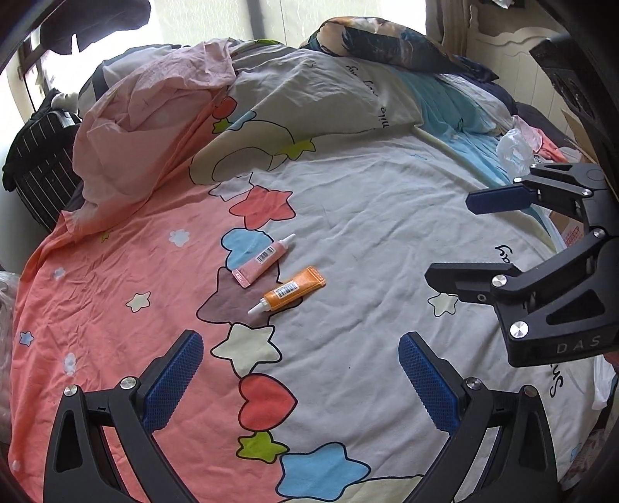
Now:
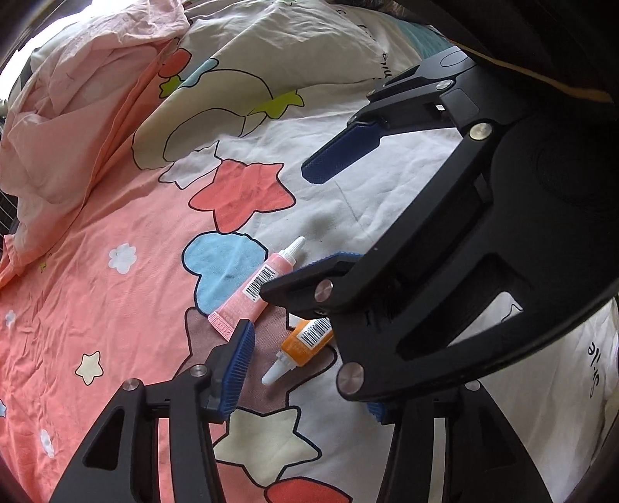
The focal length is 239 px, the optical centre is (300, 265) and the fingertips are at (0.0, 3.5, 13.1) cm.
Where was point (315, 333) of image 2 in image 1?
[284, 290]
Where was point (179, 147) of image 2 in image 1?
[224, 173]
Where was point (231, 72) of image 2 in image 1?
[265, 123]
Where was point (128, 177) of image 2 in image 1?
[185, 187]
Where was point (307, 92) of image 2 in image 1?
[319, 140]
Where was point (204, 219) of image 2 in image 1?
[237, 220]
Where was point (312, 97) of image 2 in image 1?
[322, 144]
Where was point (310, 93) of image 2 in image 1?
[321, 141]
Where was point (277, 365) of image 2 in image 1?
[260, 305]
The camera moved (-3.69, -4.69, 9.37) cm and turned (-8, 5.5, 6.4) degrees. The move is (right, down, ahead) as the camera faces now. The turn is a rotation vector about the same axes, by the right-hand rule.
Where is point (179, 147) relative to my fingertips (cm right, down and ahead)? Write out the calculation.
Same point in image 1: (224, 173)
Lens distortion: too large to triangulate
Depth by eye ≈ 21.8 cm
Right of the camera ≈ -13.4 cm
Down from the camera ≈ -13.1 cm
From the fingertips = (right, down, depth) - fingertips = (-13.4, -13.1, 21.8) - (0.0, 3.5, 13.1) = (-13.4, -16.6, 8.7) cm
Between the fingers? no
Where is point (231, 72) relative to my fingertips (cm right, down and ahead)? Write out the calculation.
Same point in image 1: (265, 123)
Lens distortion: too large to triangulate
Depth by eye ≈ 18.8 cm
Right of the camera ≈ -7.5 cm
Down from the camera ≈ -20.9 cm
From the fingertips = (right, down, depth) - fingertips = (-7.5, -20.9, 18.8) - (0.0, 3.5, 13.1) = (-7.5, -24.4, 5.7) cm
Between the fingers? no
